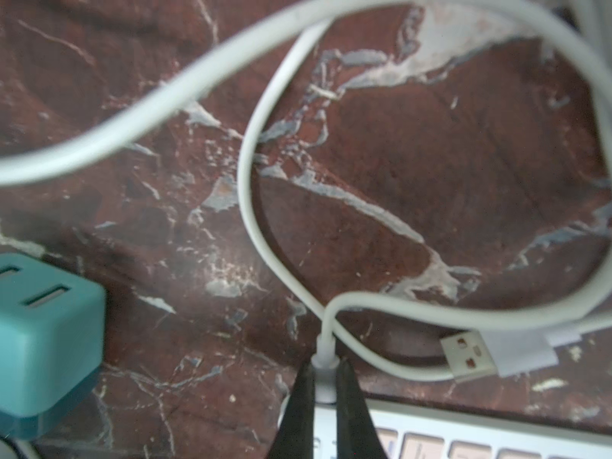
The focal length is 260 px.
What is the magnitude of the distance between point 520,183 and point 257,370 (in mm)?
107

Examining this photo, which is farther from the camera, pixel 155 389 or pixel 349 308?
pixel 155 389

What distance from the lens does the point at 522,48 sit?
0.06 m

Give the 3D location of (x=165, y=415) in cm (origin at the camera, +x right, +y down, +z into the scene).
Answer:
(-6.1, 7.6, 11.8)

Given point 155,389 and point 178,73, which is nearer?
point 178,73

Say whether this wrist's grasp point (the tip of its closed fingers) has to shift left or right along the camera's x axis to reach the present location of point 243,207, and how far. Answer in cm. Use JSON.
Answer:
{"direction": "left", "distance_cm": 2.7}

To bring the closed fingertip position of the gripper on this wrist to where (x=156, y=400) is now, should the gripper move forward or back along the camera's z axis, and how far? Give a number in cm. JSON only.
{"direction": "forward", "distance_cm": 2.1}

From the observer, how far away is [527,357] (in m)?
0.07

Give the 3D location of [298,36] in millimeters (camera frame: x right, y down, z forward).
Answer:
(-2, -48, 68)

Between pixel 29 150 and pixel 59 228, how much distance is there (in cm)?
2.5

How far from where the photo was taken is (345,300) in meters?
0.09

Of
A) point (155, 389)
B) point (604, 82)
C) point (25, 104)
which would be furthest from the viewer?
point (155, 389)

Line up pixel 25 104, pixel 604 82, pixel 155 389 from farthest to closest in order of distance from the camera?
1. pixel 155 389
2. pixel 25 104
3. pixel 604 82

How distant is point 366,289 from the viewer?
0.281 ft

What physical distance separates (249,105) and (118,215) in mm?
59

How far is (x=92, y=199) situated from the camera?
9.3cm

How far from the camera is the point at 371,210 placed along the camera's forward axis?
0.08 meters

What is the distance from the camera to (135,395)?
0.12 m

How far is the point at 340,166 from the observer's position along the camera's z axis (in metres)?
0.08

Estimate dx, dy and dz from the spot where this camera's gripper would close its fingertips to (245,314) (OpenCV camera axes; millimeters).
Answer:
(-29, -21, 1)

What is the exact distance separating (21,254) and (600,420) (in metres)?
0.22

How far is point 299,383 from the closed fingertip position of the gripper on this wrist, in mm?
17

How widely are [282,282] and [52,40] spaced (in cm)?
9.5

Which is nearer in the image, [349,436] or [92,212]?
[349,436]

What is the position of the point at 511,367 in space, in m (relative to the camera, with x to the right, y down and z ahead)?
(0.061, 0.038, 0.072)

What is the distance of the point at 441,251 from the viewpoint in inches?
3.06

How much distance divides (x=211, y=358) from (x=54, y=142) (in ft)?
0.29
